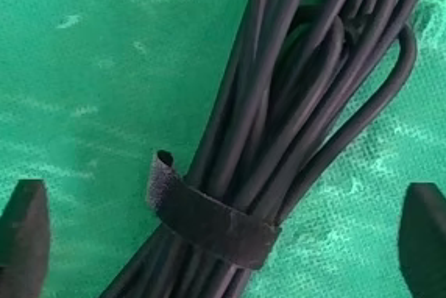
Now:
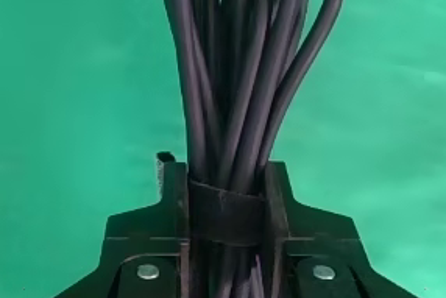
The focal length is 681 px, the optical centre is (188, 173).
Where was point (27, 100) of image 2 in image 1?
out of view
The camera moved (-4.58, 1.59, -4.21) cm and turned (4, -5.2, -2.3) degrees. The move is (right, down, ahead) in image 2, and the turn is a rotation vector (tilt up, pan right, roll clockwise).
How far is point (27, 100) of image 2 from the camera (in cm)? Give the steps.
Match in image 1: out of view, so can't triangulate
Depth by eye: about 22.7 cm
